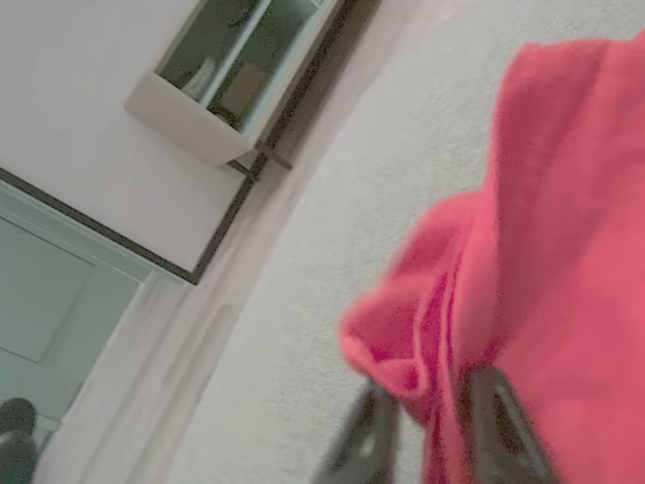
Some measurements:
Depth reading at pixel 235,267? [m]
2.03 meters
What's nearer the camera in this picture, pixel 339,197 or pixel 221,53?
pixel 339,197
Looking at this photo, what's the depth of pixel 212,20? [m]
2.13 meters
